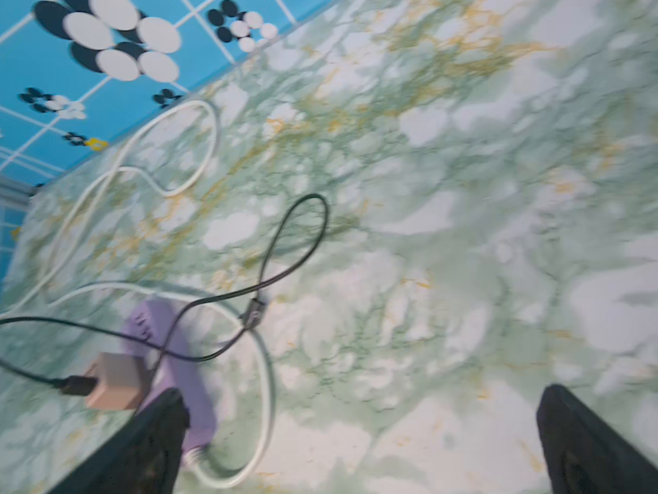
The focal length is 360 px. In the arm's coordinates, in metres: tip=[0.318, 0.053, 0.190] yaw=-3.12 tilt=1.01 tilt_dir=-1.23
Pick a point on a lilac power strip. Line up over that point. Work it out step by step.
Lilac power strip: at (151, 320)
Going straight down, the gripper lands at: (476, 404)
Offset right in the image ≈ -0.319 m
Offset up in the image ≈ 0.069 m
Image right, in the arm's axes = (cos(yaw), sin(yaw)) = (cos(-3.12), sin(-3.12)) = (-1.000, -0.022)
Image up, in the arm's axes = (-sin(yaw), cos(yaw)) = (0.022, -1.000)
Move = offset right × image right + offset up × image up = -0.319 × (-1.000, -0.022) + 0.069 × (0.022, -1.000) = (0.321, -0.062) m
Goal = tip + move = (0.318, 0.053) + (0.321, -0.062) = (0.639, -0.009) m
Length of the move = √(0.321² + (-0.062)²) = 0.327 m
Lined up already (within 0.02 m)? 0.327 ≥ 0.02, so no
